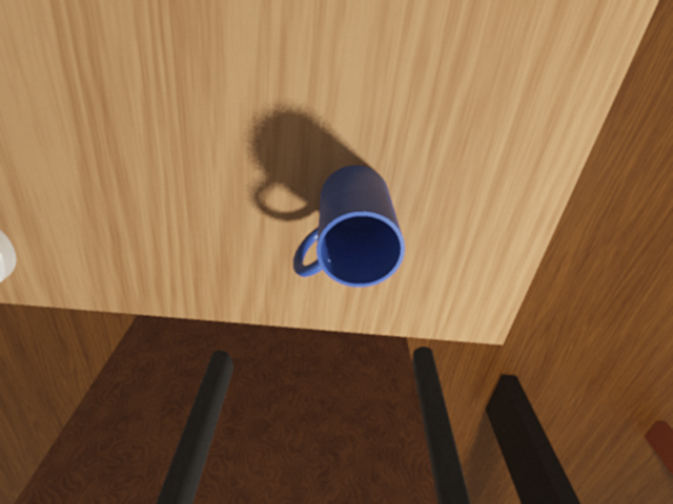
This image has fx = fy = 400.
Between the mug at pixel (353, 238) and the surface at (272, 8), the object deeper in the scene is the mug at pixel (353, 238).
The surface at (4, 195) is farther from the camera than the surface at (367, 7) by 8.0 cm.
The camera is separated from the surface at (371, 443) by 73.9 cm.
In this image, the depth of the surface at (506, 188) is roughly 38.7 cm.
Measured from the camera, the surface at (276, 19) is 31.2 cm away.
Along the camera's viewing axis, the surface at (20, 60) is 32.6 cm out.
